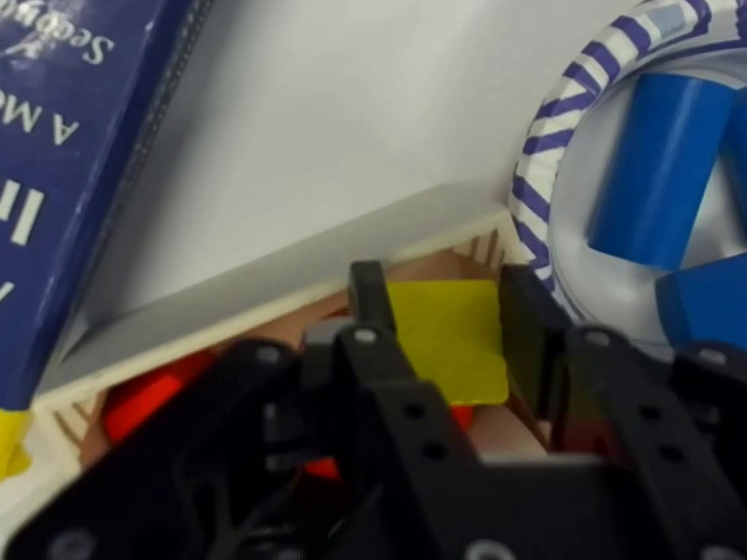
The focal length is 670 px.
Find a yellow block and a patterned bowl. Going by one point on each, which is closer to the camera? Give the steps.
Yellow block: pixel (444, 310), depth ≈ 17.2 cm
Patterned bowl: pixel (740, 27), depth ≈ 20.7 cm
Compare the depths: 17.2 < 20.7
Closer: yellow block
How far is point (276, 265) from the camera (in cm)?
22.4
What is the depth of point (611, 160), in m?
0.245
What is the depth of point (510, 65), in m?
0.239
